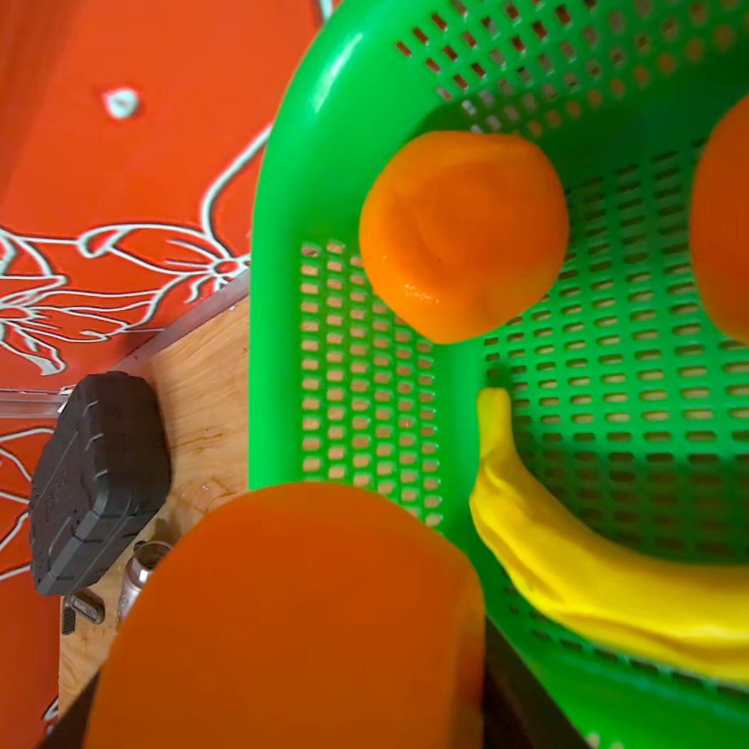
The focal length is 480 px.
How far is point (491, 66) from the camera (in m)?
0.167
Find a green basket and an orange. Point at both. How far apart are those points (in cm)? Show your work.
Green basket: pixel (717, 451), depth ≈ 15.1 cm
Orange: pixel (463, 213), depth ≈ 16.0 cm
Difference across the image ≈ 10.7 cm
Depth difference = 16.0 − 15.1 = 0.9 cm
Total distance = √(difference across the image² + depth difference²) = √(10.7² + 0.9²) = 10.7 cm
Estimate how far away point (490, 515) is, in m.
0.177
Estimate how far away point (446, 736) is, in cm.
6.5
